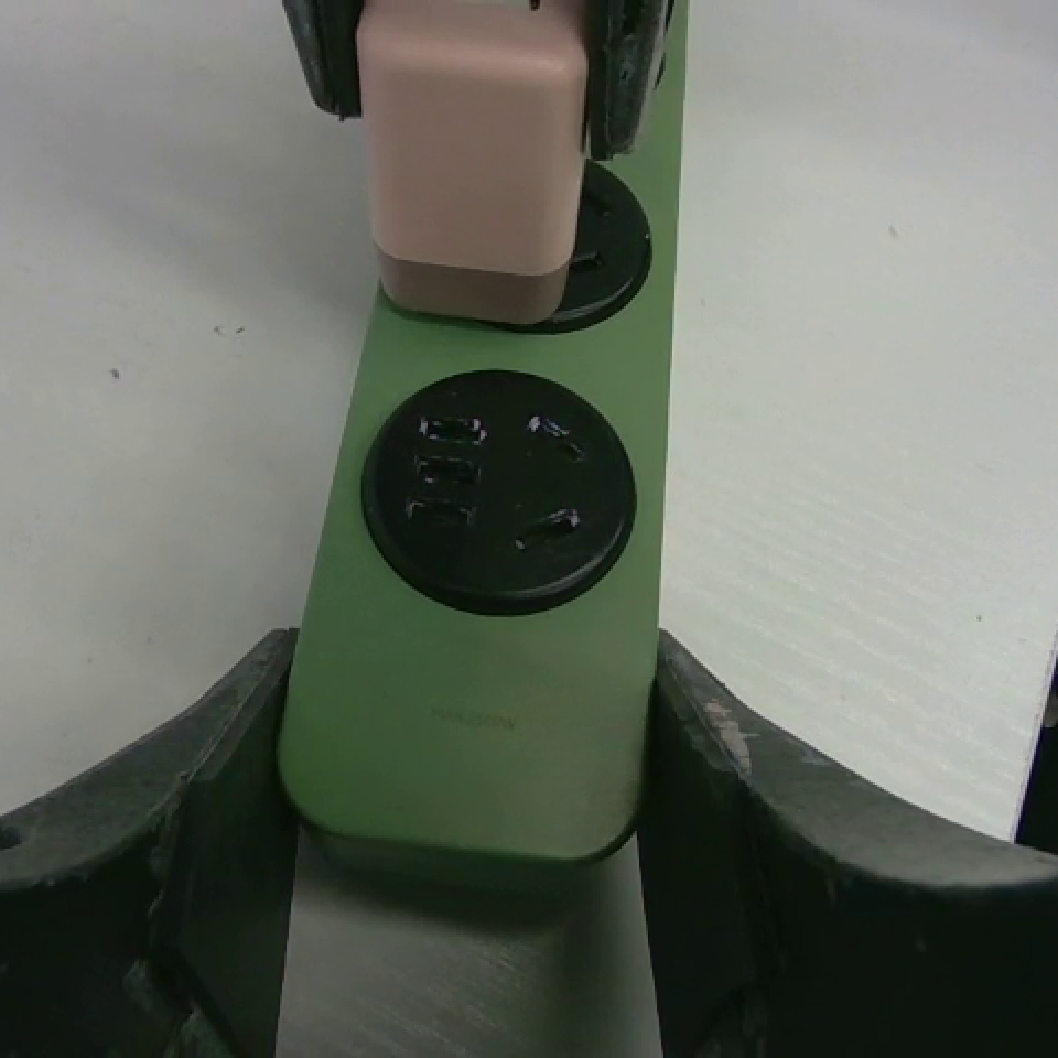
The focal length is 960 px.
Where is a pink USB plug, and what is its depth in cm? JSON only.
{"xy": [468, 144], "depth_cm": 10.7}
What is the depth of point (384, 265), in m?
0.129
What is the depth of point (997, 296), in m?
0.198
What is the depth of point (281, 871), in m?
0.120
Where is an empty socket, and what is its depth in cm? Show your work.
Pixel: (501, 492)
Edge pixels: (362, 493), (635, 493)
Apparent span = 635 - 362 = 273 px
Actual span ~ 3.6 cm
Depth = focal length * actual span / apparent span = 960 * 3.6 / 273 = 12.7 cm
